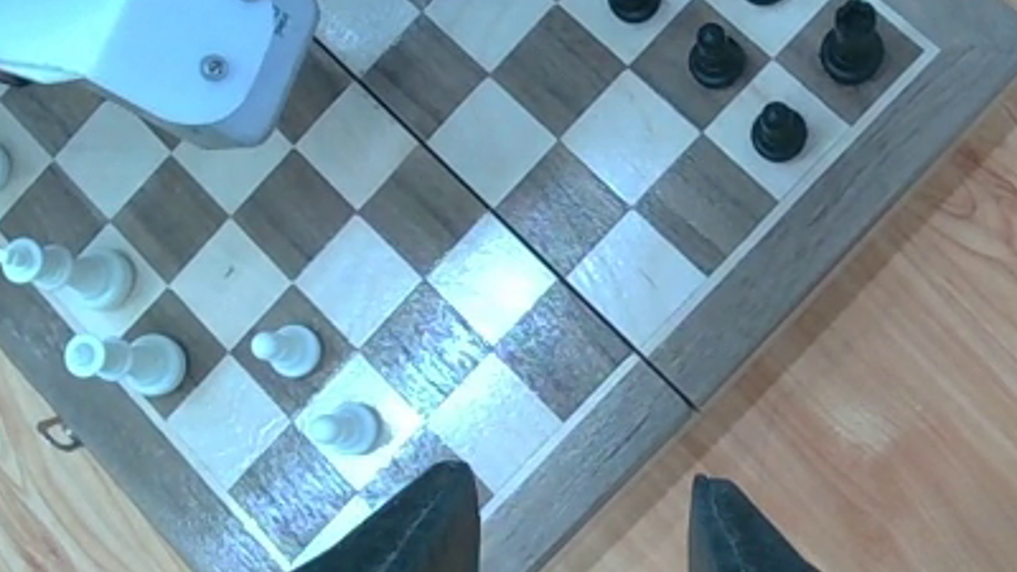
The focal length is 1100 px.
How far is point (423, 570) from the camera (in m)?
0.110
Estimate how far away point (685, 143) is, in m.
0.318
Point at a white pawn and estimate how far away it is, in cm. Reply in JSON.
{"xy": [143, 362], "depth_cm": 33.4}
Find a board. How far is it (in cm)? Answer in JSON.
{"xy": [509, 209], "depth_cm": 32.6}
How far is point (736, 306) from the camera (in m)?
0.312
